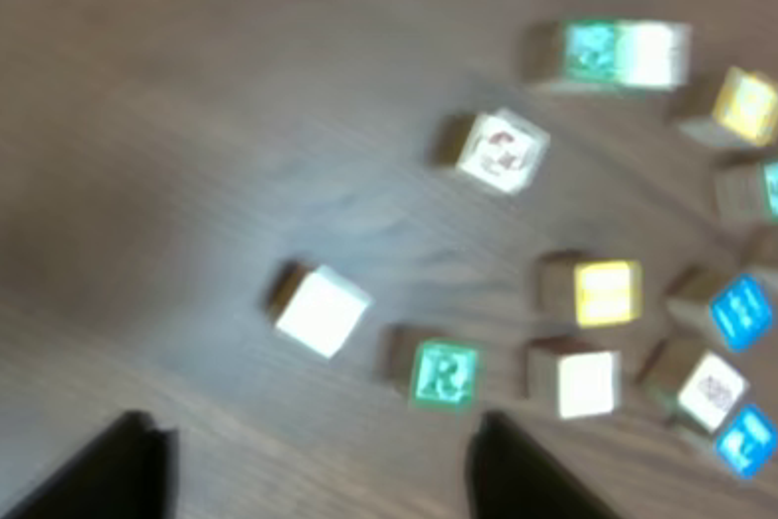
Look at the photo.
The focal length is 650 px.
After releasing the blue-faced cube at (717, 304), which way in the camera image should the wrist move to get to the green-bordered cube at (598, 56), right or left?
Left.

If the green-bordered cube at (598, 56) is the target, is a rightward correction in the camera view the wrong move?
No.

Which half of the picture would contain the blue-faced cube at (717, 304), right or left, after a flip that keeps the left and right edges where they are?
Right.

